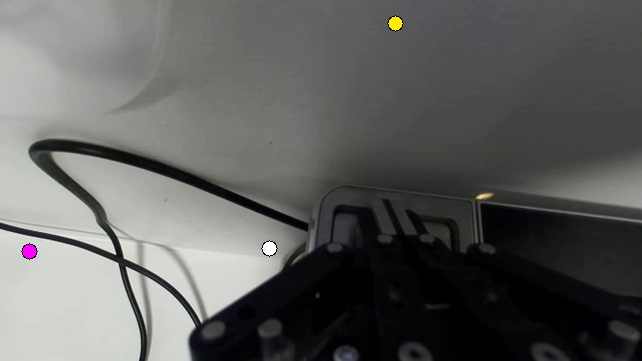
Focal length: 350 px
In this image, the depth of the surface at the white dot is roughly 41.1 centimeters.
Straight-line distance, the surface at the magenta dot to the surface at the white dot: 30.9 centimeters.
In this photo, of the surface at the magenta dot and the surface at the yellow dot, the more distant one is the surface at the magenta dot.
